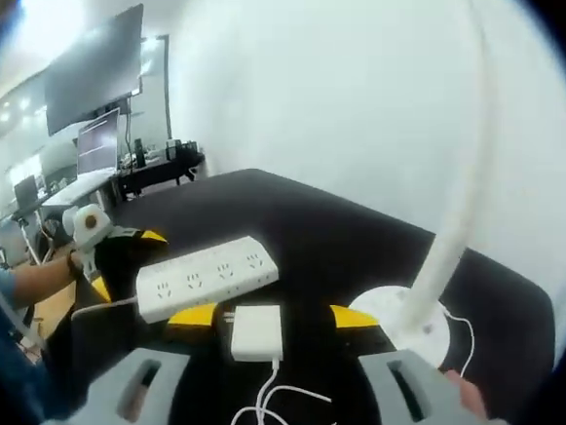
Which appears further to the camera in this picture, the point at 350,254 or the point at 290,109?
the point at 290,109

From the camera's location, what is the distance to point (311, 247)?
0.36m

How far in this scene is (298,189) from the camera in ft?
2.07

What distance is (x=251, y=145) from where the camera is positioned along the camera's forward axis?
879 mm

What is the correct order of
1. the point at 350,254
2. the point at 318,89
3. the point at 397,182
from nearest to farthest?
1. the point at 350,254
2. the point at 397,182
3. the point at 318,89

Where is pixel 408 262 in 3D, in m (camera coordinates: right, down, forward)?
(0.221, 0.087, 0.305)

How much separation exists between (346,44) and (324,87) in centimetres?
14.9

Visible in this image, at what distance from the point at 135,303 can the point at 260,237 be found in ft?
0.85

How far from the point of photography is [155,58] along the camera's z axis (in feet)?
5.42

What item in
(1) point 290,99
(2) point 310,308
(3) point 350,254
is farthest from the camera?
(1) point 290,99

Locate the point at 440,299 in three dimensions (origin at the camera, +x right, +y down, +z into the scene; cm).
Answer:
(23.6, 12.8, 21.9)

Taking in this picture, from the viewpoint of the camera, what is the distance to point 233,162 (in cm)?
106.1

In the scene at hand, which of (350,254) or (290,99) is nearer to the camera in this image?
(350,254)

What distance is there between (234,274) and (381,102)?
47.4 cm

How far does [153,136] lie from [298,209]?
2.48m

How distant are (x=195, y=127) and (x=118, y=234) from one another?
1387 mm

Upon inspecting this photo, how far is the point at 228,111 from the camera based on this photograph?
0.95 m

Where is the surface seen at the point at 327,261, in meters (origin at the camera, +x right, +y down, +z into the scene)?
(0.074, 0.080, 0.325)

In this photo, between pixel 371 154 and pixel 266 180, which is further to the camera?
pixel 266 180

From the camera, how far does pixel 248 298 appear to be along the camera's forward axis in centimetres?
25.7

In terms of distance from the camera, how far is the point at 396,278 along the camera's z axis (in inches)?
10.90

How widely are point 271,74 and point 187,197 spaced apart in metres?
0.53

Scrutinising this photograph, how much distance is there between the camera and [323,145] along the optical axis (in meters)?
0.58
